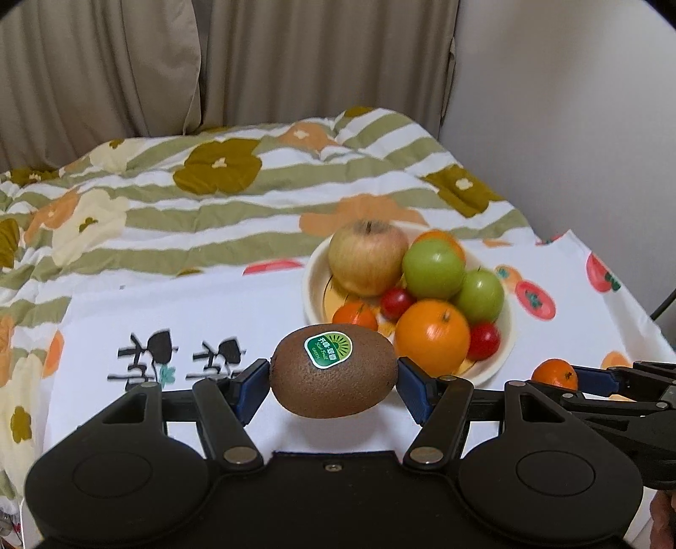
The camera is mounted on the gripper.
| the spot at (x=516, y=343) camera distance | 28 cm |
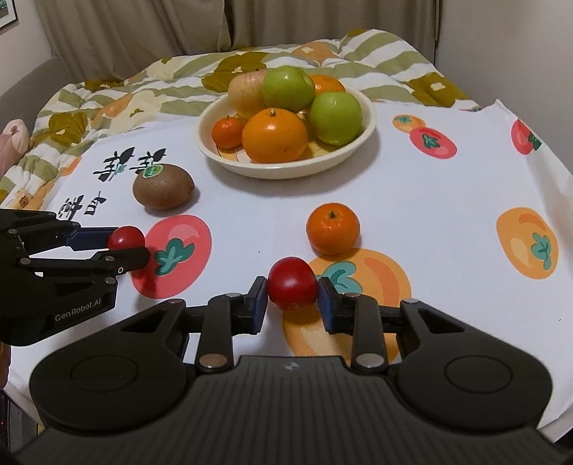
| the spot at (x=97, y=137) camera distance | 76 cm |
